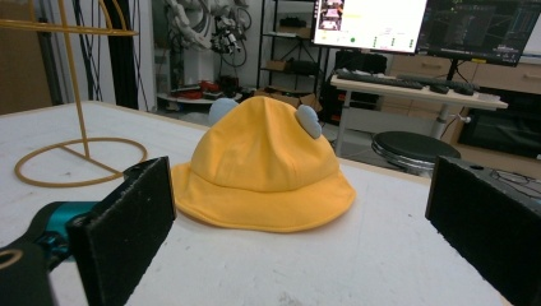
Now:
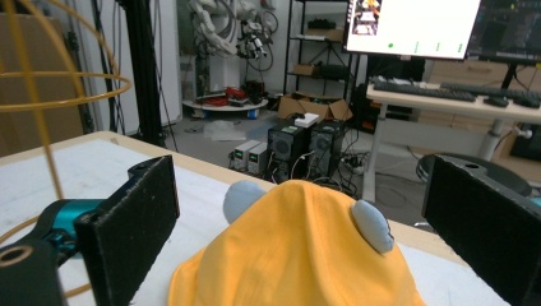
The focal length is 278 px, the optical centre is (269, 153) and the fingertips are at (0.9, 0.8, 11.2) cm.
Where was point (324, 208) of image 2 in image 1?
[278, 111]
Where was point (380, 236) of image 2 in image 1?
[314, 127]
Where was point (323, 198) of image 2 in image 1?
[277, 106]
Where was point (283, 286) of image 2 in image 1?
[250, 156]
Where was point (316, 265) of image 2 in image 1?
[272, 143]
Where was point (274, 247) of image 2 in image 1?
[245, 138]
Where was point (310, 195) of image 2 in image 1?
[269, 104]
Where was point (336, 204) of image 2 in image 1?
[285, 109]
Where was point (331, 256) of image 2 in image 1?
[281, 139]
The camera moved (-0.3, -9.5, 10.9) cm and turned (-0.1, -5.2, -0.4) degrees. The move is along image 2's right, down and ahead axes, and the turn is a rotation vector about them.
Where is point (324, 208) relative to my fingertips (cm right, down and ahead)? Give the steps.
Match in image 1: (278, 111)
Lens distortion: small
With the camera's turn undone = (278, 111) rotated by (0.1, 5.2, 0.4) degrees = (304, 110)
Parallax in y = 110 - 208 = -98 px
Pixels from centre = 110 - 153 = -43 px
Depth = (focal length × move down - pixels from centre × move ahead) / parallax = (278 × (-9.5) - (-43) × 10.9) / (-98) = (-2641 - (-468.7)) / (-98) = -2172.3 / (-98) = 22.2 cm
Right of the camera = (x - centre x) × depth / focal length = (324 - 269) × 22.2 / 278 = 4.4 cm
Down from the camera = (y - centre y) × depth / focal length = (208 - 153) × 22.2 / 278 = 4.4 cm
Offset = (right, down, depth) - fingertips = (4.4, 4.4, 22.2) - (0.9, 0.8, 11.2) = (3.5, 3.6, 11.0) cm
Would closing now pinch that exact spot? no
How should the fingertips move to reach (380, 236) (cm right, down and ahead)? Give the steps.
Match in image 1: (314, 127)
Lens distortion: small
With the camera's turn undone = (314, 127) rotated by (0.1, 5.2, 0.4) degrees = (341, 126)
Parallax in y = 126 - 236 = -110 px
Pixels from centre = 126 - 153 = -27 px
Depth = (focal length × move down - pixels from centre × move ahead) / parallax = (278 × (-9.5) - (-27) × 10.9) / (-110) = (-2641 - (-294.3)) / (-110) = -2346.7 / (-110) = 21.3 cm
Right of the camera = (x - centre x) × depth / focal length = (380 - 269) × 21.3 / 278 = 8.5 cm
Down from the camera = (y - centre y) × depth / focal length = (236 - 153) × 21.3 / 278 = 6.4 cm
Offset = (right, down, depth) - fingertips = (8.5, 6.4, 21.3) - (0.9, 0.8, 11.2) = (7.6, 5.6, 10.1) cm
Would closing now pinch that exact spot? no
